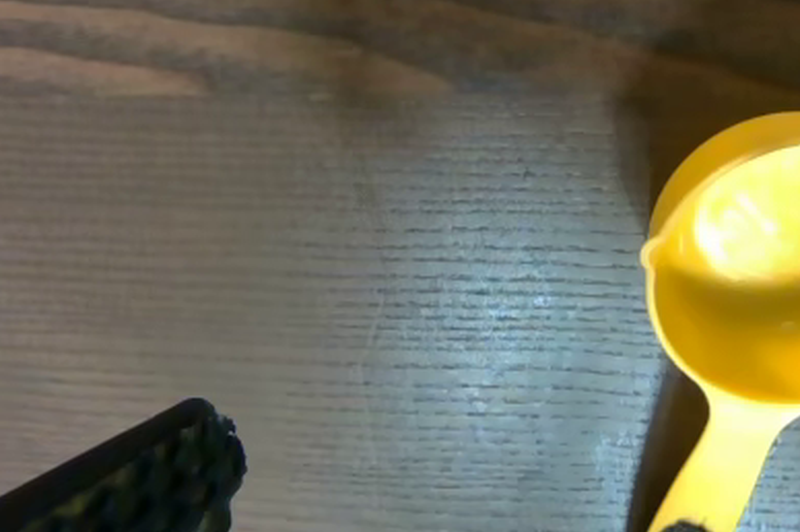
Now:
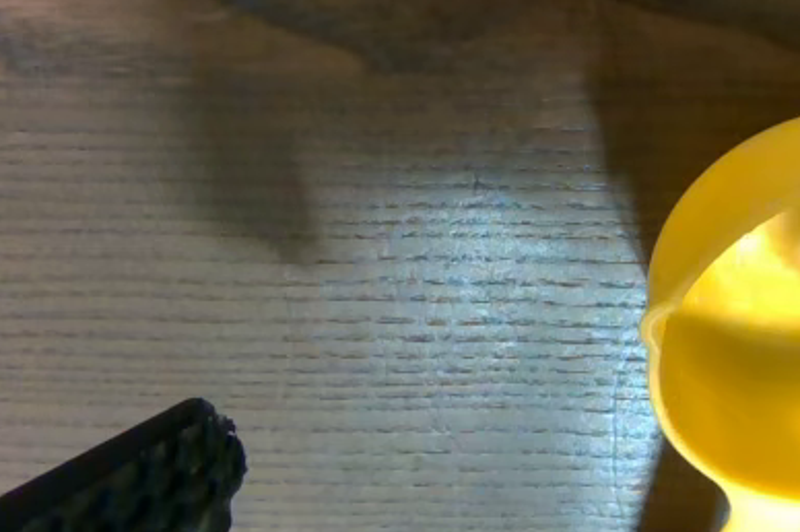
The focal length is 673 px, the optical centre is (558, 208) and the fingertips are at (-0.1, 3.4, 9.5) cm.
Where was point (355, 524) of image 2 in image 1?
[421, 449]
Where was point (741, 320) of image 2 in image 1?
[719, 272]
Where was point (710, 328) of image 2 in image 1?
[695, 280]
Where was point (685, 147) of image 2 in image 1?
[676, 146]
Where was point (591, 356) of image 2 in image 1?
[607, 307]
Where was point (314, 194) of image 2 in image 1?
[409, 180]
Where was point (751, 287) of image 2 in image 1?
[726, 249]
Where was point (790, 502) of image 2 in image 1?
[754, 402]
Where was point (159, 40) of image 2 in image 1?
[312, 68]
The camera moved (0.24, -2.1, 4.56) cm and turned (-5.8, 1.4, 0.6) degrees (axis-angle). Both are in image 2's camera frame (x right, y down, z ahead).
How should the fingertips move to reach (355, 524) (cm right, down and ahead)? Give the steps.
Same point in image 1: (421, 449)
Lens distortion: small
With the camera's turn undone = (421, 449) rotated by (5.8, -1.4, -0.6) degrees = (410, 377)
Shift in y = 377 - 524 = -147 px
Pixels from centre = 377 - 208 = 169 px
Depth = (focal length * move down - pixels from centre * move ahead) / shift = (673 * (-2.1) - 169 * 4.56) / (-147) = (-1413.3 - 770.64) / (-147) = -2183.94 / (-147) = 14.9 cm
Right of the camera = (x - centre x) * depth / focal length = (355 - 558) * 14.9 / 673 = -4.5 cm
Down from the camera = (y - centre y) * depth / focal length = (524 - 208) * 14.9 / 673 = 7.0 cm
Offset = (right, down, depth) - fingertips = (-4.5, 7.0, 14.9) - (-0.1, 3.4, 9.5) = (-4.4, 3.6, 5.4) cm
Between the fingers? no
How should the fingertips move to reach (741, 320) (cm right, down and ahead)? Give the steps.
Same point in image 1: (719, 272)
Lens distortion: small
With the camera's turn undone = (719, 272) rotated by (5.8, -1.4, -0.6) degrees = (701, 202)
Shift in y = 202 - 320 = -118 px
Pixels from centre = 202 - 208 = -6 px
Depth = (focal length * move down - pixels from centre * move ahead) / shift = (673 * (-2.1) - (-6) * 4.56) / (-118) = (-1413.3 - (-27.36)) / (-118) = -1385.94 / (-118) = 11.7 cm
Right of the camera = (x - centre x) * depth / focal length = (741 - 558) * 11.7 / 673 = 3.2 cm
Down from the camera = (y - centre y) * depth / focal length = (320 - 208) * 11.7 / 673 = 1.9 cm
Offset = (right, down, depth) - fingertips = (3.2, 1.9, 11.7) - (-0.1, 3.4, 9.5) = (3.3, -1.5, 2.2) cm
Between the fingers? no
